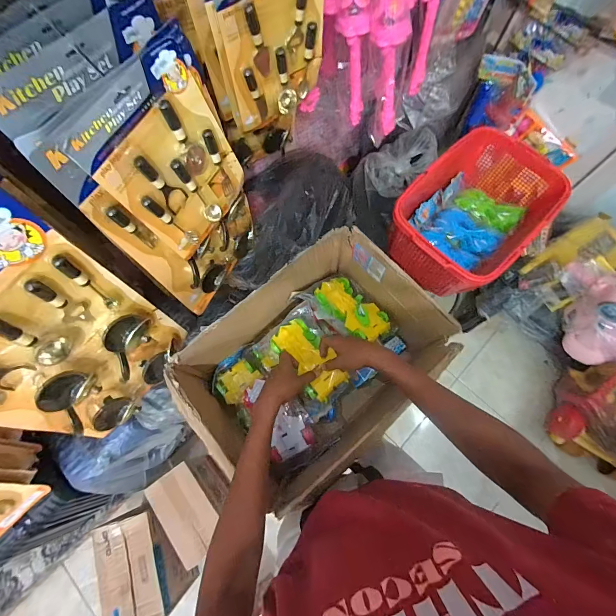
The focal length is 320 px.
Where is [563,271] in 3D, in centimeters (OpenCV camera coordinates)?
(84.7, -12.1, 106.0)

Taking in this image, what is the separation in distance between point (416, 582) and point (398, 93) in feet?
2.971

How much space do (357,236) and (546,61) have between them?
0.996 m

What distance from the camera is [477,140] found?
0.841m

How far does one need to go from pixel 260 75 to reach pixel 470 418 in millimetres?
678

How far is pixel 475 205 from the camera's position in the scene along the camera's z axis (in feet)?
2.895

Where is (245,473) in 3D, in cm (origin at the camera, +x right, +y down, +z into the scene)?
(-8.4, 22.2, 43.0)

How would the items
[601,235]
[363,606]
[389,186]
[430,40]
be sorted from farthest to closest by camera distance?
1. [601,235]
2. [389,186]
3. [430,40]
4. [363,606]

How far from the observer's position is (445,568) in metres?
0.225

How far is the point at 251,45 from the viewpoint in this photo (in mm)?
541

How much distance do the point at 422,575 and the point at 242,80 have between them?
0.723 metres

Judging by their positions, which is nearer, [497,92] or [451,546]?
[451,546]

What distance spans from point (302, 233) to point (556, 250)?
0.938m

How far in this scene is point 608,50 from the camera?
1.018 m

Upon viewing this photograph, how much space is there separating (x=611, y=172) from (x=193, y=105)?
1568 millimetres

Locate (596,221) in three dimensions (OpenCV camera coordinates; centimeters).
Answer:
(108.0, -32.6, 120.1)

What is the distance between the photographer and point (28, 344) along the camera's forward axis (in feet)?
1.460

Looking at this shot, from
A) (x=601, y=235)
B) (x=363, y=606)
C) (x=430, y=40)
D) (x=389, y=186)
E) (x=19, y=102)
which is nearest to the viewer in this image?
(x=363, y=606)

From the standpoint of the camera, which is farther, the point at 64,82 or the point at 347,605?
the point at 64,82

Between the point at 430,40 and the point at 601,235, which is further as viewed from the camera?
the point at 601,235

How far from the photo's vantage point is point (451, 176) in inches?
36.04

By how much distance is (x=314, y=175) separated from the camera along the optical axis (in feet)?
3.556

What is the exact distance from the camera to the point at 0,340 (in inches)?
16.80
